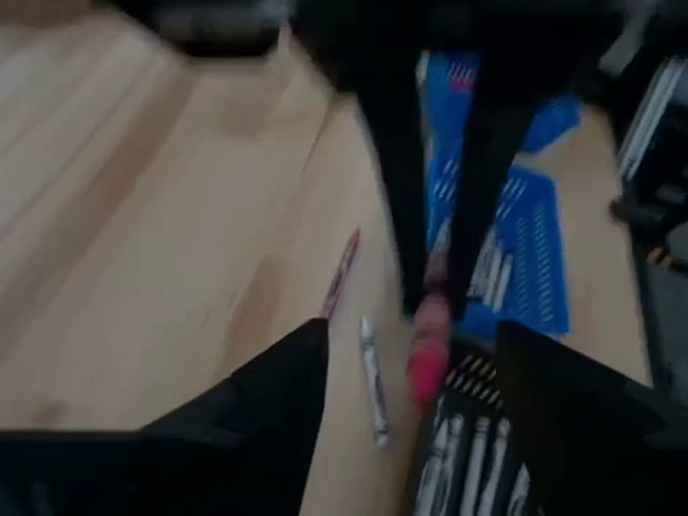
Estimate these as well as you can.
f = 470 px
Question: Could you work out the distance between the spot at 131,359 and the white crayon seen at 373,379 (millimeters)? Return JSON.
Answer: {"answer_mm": 154}

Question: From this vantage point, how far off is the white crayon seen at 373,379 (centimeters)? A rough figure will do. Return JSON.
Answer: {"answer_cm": 32}

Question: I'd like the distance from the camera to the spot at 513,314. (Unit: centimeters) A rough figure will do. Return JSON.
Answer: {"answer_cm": 37}

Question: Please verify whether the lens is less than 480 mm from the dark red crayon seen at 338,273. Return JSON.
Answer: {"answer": true}

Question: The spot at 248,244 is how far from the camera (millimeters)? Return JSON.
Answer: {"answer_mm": 355}

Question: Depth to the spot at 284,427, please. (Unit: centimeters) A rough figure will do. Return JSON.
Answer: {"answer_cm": 7}

